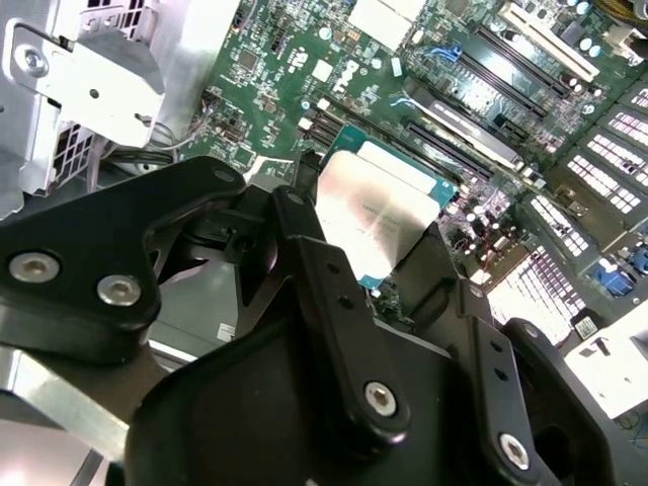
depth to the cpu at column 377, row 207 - 14.6 centimetres.
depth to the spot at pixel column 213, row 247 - 11.1 centimetres.
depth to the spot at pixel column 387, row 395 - 6.8 centimetres.
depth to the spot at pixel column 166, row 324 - 27.9 centimetres.
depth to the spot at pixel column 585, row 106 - 31.5 centimetres.
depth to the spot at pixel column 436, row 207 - 14.8 centimetres.
